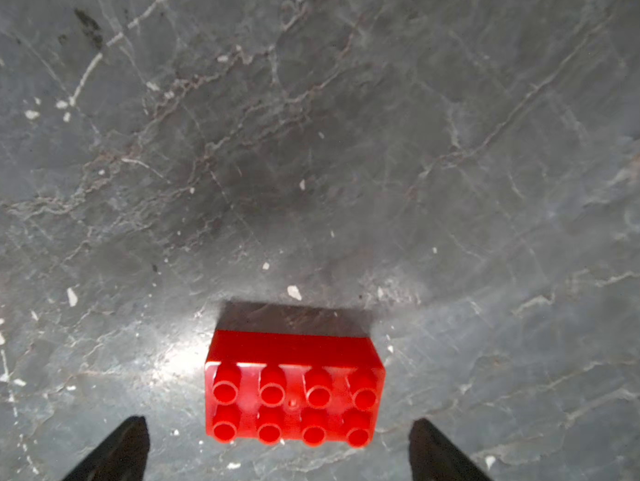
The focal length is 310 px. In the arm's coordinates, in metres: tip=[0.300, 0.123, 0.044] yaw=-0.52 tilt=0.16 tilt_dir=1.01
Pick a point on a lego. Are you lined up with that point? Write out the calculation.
Lego: pixel (288, 386)
Where the gripper would land: (284, 396)
Gap right in the picture ≈ 0.001 m
Gap up in the picture ≈ 0.002 m
Picture right, in the arm's axes = (cos(yaw), sin(yaw)) = (cos(-0.52), sin(-0.52)) = (0.868, -0.497)
Picture up, in the arm's axes = (-sin(yaw), cos(yaw)) = (0.497, 0.868)
Move = gap right × picture right + gap up × picture up = 0.001 × (0.868, -0.497) + 0.002 × (0.497, 0.868) = (0.002, 0.001) m
Goal = tip + move = (0.300, 0.123) + (0.002, 0.001) = (0.302, 0.124) m
Distance to move = √(0.002² + 0.001²) = 0.002 m
Lined up (within 0.02 m)? 0.002 < 0.02, so yes
